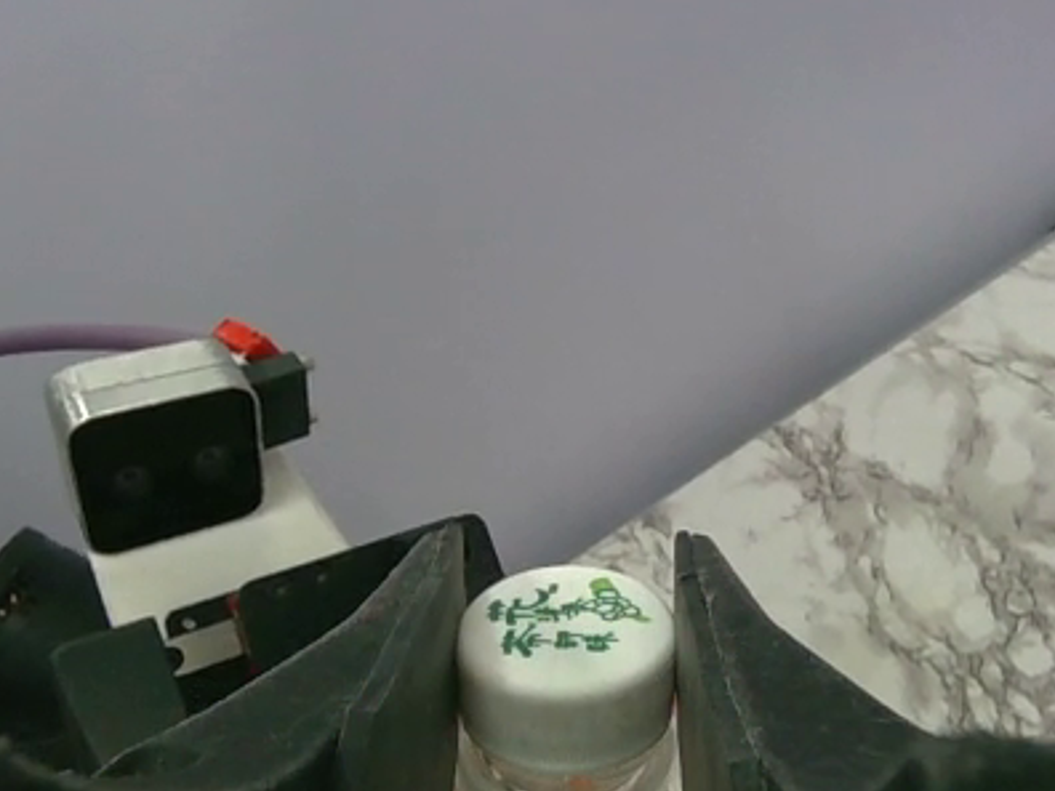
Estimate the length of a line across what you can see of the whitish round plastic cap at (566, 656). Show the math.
True span ≈ 2.5 cm
Endpoints: (566, 565), (566, 773)
Apparent span = 773 − 565 = 208 px
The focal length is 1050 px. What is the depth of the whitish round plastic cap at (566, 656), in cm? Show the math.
Depth = focal length × true span / apparent span = 1050 × 2.5 / 208 = 12.6 cm
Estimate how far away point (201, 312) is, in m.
0.665
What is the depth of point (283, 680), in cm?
9.2
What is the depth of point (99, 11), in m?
0.569
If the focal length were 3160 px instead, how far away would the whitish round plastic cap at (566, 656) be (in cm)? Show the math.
Depth = focal length × true span / apparent span = 3160 × 2.5 / 208 = 38.0 cm
